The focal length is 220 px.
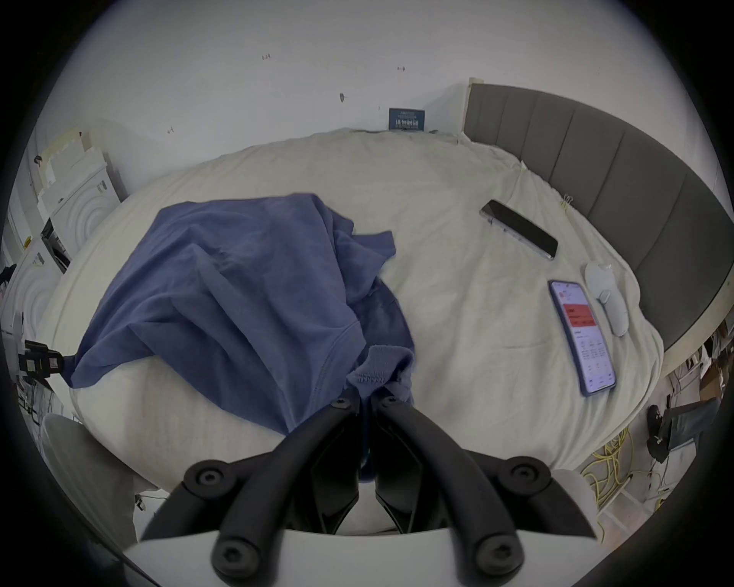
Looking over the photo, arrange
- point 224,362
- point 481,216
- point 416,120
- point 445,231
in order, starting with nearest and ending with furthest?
point 224,362
point 445,231
point 481,216
point 416,120

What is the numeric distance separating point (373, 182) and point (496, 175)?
315 mm

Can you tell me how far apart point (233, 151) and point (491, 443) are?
4.528ft

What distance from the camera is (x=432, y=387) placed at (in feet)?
0.56

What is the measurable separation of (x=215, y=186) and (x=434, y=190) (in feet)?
1.82

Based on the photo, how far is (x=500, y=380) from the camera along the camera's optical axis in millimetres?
168

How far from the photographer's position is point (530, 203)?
1.129 ft

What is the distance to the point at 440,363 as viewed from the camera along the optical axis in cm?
18.2

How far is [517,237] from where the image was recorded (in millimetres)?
292

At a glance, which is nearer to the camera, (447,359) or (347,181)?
(447,359)

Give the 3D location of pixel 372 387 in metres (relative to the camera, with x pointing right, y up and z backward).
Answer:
(0.003, -0.047, -0.102)

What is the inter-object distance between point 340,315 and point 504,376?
0.540 feet

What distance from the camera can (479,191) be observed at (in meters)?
0.37

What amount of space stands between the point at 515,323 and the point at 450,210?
21.1 centimetres

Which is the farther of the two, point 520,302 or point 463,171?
point 463,171

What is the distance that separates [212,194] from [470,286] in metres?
0.59

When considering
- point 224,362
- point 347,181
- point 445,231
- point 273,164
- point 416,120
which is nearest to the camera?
point 224,362

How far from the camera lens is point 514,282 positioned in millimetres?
235

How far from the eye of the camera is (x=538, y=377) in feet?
0.54

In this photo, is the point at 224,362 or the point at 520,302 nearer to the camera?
the point at 224,362

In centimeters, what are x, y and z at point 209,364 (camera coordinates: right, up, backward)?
(-15.7, -7.0, -17.2)

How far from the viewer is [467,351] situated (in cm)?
18.7

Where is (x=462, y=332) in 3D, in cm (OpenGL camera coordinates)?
(9.4, -3.8, -19.9)
